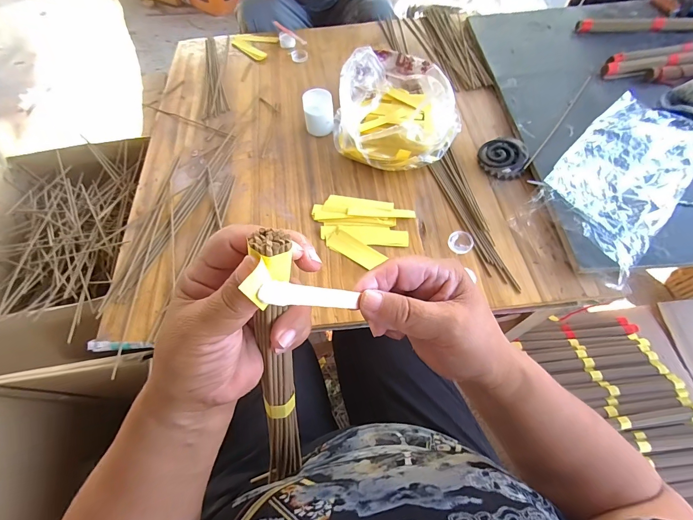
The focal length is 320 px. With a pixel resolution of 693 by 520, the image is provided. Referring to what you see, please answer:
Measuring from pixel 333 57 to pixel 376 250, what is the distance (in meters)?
0.53

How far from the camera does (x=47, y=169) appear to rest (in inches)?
28.84

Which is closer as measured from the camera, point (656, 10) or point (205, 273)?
point (205, 273)

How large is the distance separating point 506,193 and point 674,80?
456 mm

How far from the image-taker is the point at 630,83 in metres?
0.64

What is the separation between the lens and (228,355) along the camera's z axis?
17.4cm

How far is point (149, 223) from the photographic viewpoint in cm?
55.2

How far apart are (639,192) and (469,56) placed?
1.467 feet

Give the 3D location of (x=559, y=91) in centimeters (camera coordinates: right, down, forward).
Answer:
(42.8, -33.9, 65.5)

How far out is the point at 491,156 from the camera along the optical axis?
0.56 metres

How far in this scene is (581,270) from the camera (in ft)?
1.54

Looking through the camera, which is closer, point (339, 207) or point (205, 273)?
point (205, 273)

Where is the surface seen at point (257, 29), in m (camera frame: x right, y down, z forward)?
(-0.231, -0.600, 0.841)

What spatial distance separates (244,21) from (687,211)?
3.298 ft

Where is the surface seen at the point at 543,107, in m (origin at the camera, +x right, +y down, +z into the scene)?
(0.382, -0.295, 0.630)

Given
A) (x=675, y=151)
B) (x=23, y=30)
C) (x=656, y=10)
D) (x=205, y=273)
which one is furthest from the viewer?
(x=23, y=30)

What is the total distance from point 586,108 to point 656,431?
67.1 centimetres

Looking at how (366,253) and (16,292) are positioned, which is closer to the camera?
(366,253)

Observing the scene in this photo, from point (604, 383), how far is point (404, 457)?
0.69 m

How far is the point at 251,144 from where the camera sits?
24.81 inches

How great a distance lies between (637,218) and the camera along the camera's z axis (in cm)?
46.7

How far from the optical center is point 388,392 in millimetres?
446

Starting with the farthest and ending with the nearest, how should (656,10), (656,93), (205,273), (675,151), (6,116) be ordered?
(6,116) > (656,10) > (656,93) > (675,151) > (205,273)
